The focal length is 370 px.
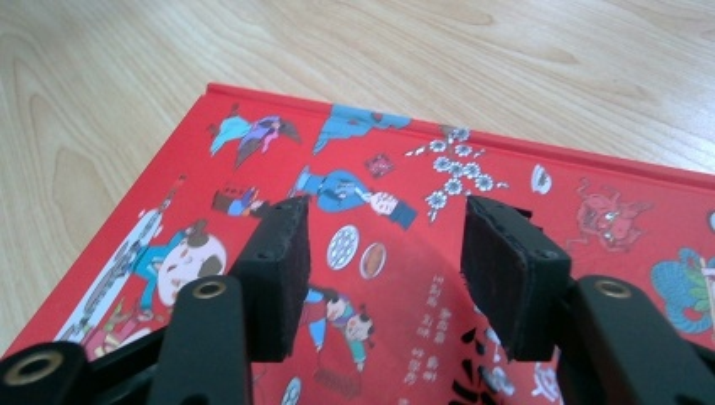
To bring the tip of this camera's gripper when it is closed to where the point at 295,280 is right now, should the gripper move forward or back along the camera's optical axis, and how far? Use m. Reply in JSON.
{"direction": "back", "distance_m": 0.032}

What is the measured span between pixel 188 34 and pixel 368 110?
14.7 cm

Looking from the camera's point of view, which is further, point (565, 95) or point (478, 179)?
point (565, 95)

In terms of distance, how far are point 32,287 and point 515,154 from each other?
20.5cm

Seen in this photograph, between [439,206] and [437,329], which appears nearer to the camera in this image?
[437,329]

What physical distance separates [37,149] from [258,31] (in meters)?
0.138

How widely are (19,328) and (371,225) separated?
14.5 centimetres

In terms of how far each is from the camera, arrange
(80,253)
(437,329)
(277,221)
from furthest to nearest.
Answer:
1. (80,253)
2. (437,329)
3. (277,221)

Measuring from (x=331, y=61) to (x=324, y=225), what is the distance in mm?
108

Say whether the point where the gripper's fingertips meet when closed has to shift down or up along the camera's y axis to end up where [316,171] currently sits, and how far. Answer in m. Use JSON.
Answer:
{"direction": "up", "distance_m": 0.019}

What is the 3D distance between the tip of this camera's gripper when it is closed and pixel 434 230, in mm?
27

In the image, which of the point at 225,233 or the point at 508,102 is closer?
the point at 225,233

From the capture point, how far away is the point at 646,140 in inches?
6.01

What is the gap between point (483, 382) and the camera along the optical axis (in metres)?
0.105

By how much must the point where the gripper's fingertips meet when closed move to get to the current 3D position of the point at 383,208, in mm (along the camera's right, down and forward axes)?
(1, -4, 26)

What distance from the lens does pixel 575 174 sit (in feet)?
0.448

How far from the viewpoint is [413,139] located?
0.154 meters

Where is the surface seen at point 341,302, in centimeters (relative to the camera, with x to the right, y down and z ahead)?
(-0.5, 3.4, 12.2)

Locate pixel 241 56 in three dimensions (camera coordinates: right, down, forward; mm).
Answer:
(-67, -85, 214)

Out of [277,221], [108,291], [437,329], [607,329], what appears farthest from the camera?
[108,291]

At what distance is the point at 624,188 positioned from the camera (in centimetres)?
13.1

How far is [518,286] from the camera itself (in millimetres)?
70

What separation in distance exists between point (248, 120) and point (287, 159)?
0.107ft

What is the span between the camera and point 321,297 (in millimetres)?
124

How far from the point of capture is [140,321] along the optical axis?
0.420 feet

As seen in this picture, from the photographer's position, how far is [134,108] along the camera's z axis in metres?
0.202

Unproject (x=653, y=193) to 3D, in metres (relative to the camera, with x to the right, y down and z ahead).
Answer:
(0.105, -0.003, 0.129)
